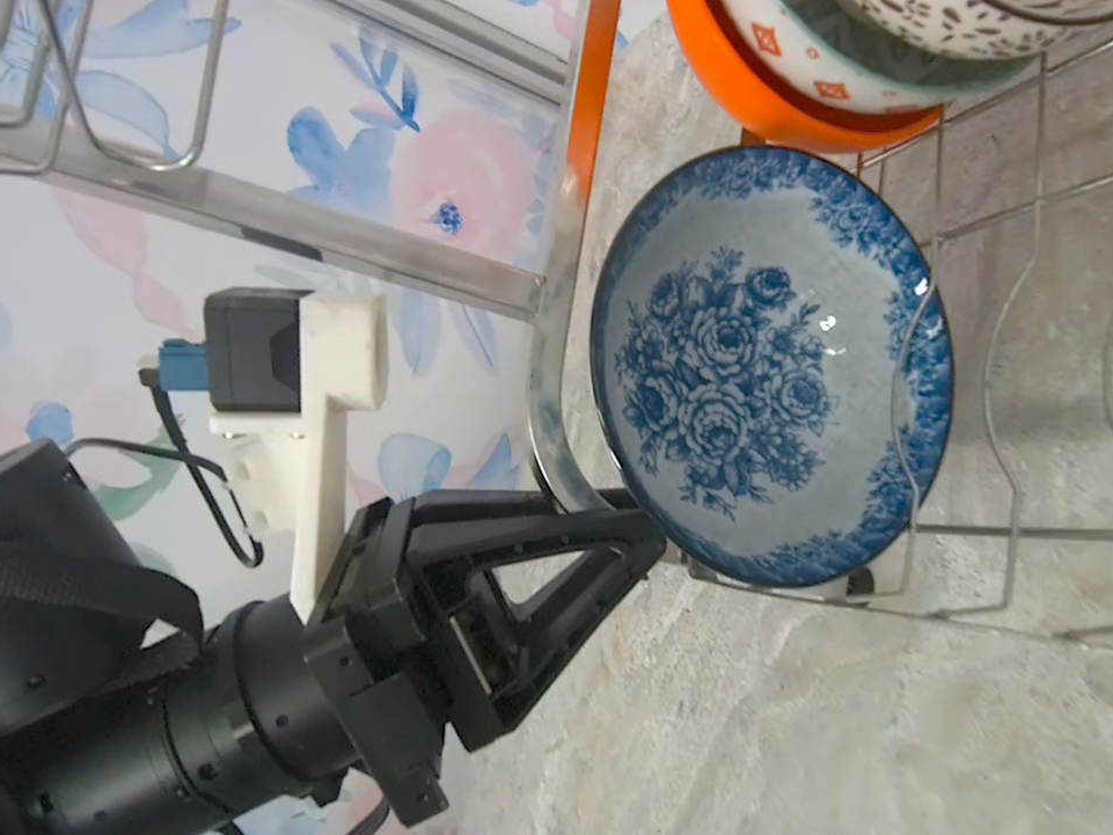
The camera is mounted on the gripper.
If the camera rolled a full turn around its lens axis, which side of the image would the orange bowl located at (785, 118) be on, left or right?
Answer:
right
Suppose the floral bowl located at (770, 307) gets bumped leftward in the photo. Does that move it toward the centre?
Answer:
yes
